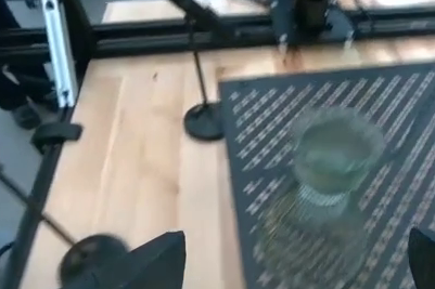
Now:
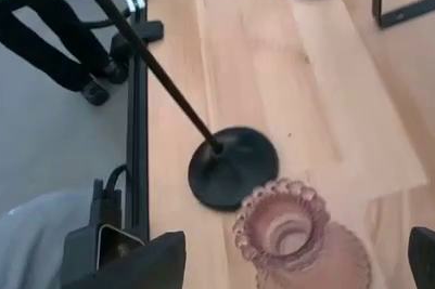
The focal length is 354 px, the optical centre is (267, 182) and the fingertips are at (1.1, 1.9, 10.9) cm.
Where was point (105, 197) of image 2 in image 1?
out of view
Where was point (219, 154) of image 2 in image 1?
[84, 258]
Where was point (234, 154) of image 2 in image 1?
[95, 260]
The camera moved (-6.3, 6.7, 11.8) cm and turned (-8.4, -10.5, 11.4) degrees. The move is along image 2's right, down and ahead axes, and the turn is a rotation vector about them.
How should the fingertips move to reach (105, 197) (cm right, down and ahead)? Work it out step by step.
In image 1: out of view, so can't triangulate
Depth: about 24.1 cm
Right of the camera = (x - centre x) * depth / focal length = (105 - 267) * 24.1 / 354 = -11.0 cm
Down from the camera = (y - centre y) * depth / focal length = (197 - 182) * 24.1 / 354 = 1.0 cm
From the fingertips = (right, down, depth) - fingertips = (-11.0, 1.0, 24.1) - (1.1, 1.9, 10.9) = (-12.1, -0.9, 13.2) cm
Between the fingers? no
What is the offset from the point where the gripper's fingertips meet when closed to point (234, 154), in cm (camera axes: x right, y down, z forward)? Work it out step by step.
In image 1: (95, 260)
Lens distortion: small
Without the rotation = (95, 260) rotated by (8.4, 10.5, -11.4) degrees = (184, 227)
Shift in y = 227 - 154 = 73 px
Pixels from centre = 227 - 182 = 45 px
Depth = (focal length * move down - pixels from centre * move ahead) / shift = (354 * 6.7 - 45 * 11.8) / 73 = (2371.8 - 531) / 73 = 1840.8 / 73 = 25.2 cm
Right of the camera = (x - centre x) * depth / focal length = (234 - 267) * 25.2 / 354 = -2.3 cm
Down from the camera = (y - centre y) * depth / focal length = (154 - 182) * 25.2 / 354 = -2.0 cm
From the fingertips = (right, down, depth) - fingertips = (-2.3, -2.0, 25.2) - (1.1, 1.9, 10.9) = (-3.4, -3.9, 14.3) cm
Between the fingers? no
